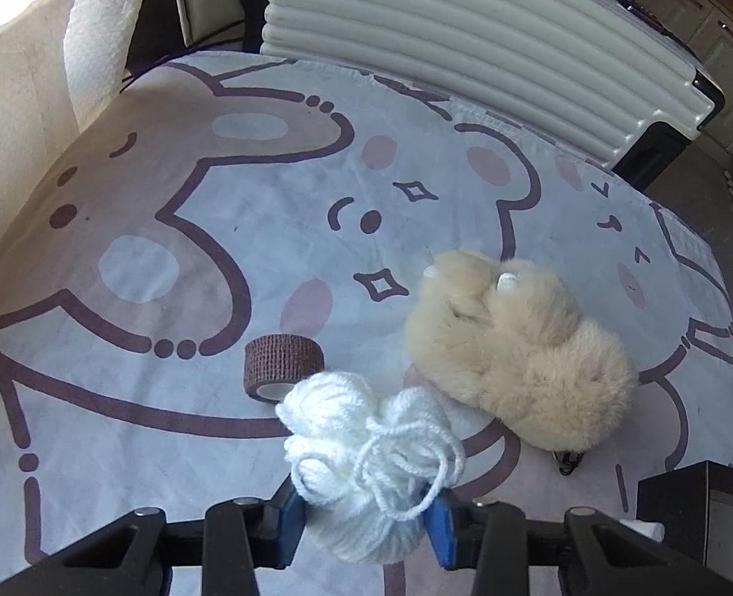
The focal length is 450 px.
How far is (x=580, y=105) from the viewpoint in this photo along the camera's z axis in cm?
40.8

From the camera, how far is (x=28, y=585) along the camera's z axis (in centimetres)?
4.9

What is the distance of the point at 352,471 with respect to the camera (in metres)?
0.123

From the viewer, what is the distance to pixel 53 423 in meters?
0.209

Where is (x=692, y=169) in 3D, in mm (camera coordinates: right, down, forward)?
(912, -414, 1015)

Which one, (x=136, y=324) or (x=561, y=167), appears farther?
(x=561, y=167)

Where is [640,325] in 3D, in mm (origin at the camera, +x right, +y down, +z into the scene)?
(241, 15, 350)

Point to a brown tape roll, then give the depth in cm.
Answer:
(282, 369), 21.4 cm

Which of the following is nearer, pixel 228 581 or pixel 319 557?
pixel 228 581

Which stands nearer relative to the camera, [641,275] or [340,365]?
[340,365]

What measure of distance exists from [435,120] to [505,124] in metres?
0.076

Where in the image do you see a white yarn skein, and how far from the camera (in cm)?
(367, 457), 12.3 cm

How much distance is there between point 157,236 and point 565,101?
401mm

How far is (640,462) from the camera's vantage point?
0.914 ft

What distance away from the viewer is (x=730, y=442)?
318mm

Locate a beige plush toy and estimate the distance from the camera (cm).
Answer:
[518,348], 23.5 cm

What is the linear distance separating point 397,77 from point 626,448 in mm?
399

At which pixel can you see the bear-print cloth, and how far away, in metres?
(185, 239), 0.289 metres

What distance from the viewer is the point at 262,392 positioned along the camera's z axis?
0.227 metres

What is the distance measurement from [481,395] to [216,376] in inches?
5.86

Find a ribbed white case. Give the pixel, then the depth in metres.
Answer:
(476,33), 0.373 metres

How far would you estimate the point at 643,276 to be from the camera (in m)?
0.387
